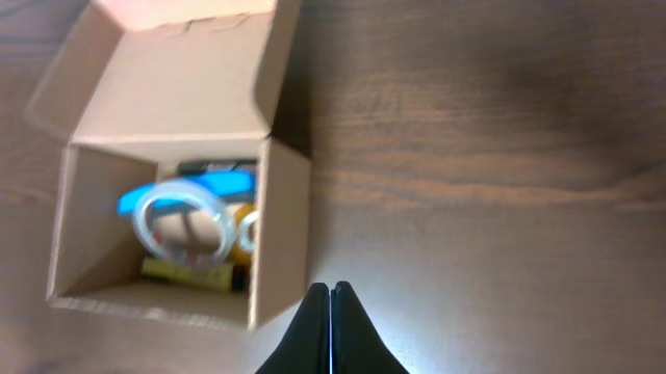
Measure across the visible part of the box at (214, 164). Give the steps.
Physical size ≈ 21.3 cm
Edges: (62, 164), (309, 164)
Apparent size = 309 - 62 = 247 px
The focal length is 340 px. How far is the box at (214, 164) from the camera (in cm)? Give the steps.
Distance from the camera = focal length · physical size / apparent size = 340 · 21.3 / 247 = 29.3 cm
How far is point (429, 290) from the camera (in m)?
0.292
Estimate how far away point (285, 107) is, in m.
0.349
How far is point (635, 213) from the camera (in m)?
0.258
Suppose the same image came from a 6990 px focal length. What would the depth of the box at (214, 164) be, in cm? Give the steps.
Distance from the camera = focal length · physical size / apparent size = 6990 · 21.3 / 247 = 602.8 cm
